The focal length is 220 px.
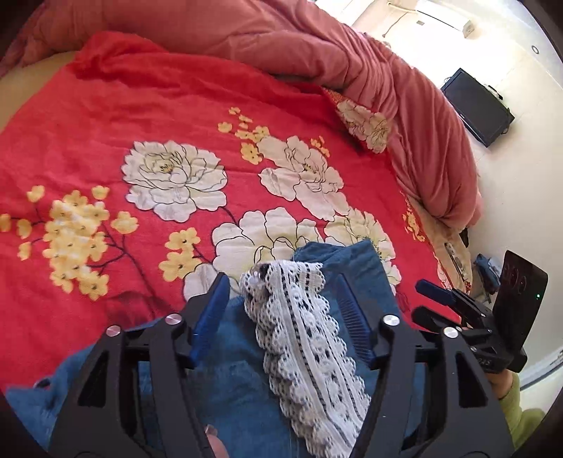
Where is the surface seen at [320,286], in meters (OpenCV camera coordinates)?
(0.032, 0.050, 0.170)

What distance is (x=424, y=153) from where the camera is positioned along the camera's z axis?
1.660 feet

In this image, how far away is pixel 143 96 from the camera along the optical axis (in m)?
0.221

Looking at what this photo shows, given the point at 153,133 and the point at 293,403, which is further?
the point at 153,133

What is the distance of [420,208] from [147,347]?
74.9 centimetres

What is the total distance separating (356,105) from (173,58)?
1.300 feet

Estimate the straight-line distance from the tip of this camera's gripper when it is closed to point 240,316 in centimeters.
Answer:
3.6

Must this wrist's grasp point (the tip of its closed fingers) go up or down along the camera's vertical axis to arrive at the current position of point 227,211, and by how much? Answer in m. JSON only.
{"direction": "up", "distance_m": 0.048}

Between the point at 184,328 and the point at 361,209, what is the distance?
326 millimetres

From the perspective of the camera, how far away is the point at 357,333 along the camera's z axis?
0.277ft

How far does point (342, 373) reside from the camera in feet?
0.426

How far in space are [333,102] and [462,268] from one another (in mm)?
699

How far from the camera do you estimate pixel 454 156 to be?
44.2 cm

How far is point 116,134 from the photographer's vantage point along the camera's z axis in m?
0.171

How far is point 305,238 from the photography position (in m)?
0.232

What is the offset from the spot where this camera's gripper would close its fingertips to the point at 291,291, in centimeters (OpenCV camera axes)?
(0.7, 1.0, 1.2)

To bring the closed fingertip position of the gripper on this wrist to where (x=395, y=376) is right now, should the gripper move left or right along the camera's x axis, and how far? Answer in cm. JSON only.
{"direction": "right", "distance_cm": 3.5}

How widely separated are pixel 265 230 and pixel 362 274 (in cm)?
11.0

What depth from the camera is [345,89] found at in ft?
1.467

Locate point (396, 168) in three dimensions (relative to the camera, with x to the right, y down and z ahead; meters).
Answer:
(0.338, -0.164, 0.557)

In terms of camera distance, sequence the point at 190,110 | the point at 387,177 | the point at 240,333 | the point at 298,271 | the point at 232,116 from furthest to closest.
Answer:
the point at 387,177 > the point at 232,116 > the point at 190,110 > the point at 298,271 > the point at 240,333

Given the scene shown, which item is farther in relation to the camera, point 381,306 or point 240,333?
point 381,306

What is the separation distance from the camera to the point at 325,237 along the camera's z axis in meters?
0.250

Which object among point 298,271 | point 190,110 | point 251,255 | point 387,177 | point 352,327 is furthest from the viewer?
point 387,177

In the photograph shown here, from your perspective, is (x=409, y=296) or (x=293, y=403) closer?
(x=293, y=403)

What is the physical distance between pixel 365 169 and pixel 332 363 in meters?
0.409

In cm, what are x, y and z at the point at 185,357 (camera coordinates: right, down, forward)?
(-3.3, 4.6, 6.0)
